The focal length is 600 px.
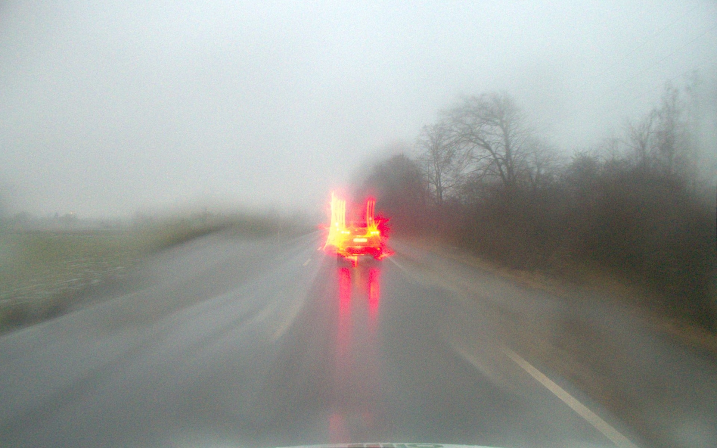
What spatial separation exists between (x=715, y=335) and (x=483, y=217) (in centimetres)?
1944

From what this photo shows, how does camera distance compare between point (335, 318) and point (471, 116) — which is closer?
point (335, 318)

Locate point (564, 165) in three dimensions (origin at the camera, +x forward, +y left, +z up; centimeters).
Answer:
(3670, -1220, 317)

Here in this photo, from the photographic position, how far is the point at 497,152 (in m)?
41.4

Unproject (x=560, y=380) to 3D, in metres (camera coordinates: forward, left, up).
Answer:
(6.07, -1.97, -1.54)

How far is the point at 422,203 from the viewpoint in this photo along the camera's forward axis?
189 ft

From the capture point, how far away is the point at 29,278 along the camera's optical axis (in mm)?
29223

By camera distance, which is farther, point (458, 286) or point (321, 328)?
point (458, 286)

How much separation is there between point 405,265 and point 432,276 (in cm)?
285

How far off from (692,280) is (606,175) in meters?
5.55

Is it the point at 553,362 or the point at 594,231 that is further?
the point at 594,231

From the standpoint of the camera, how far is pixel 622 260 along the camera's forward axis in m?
14.9

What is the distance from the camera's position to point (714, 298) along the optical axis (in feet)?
35.5

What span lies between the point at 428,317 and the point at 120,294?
8992 millimetres

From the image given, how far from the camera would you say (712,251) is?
1105 centimetres

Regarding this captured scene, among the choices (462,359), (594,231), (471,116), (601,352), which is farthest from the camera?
(471,116)

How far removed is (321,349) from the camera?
7.13m

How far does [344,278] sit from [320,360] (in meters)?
15.4

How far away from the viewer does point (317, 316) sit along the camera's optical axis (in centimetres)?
996

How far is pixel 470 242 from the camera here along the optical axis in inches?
1297

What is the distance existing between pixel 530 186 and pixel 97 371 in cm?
1879

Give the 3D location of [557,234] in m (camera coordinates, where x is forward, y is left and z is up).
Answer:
(18.72, -6.00, -0.41)

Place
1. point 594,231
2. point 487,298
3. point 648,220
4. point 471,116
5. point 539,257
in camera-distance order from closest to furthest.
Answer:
point 487,298
point 648,220
point 594,231
point 539,257
point 471,116
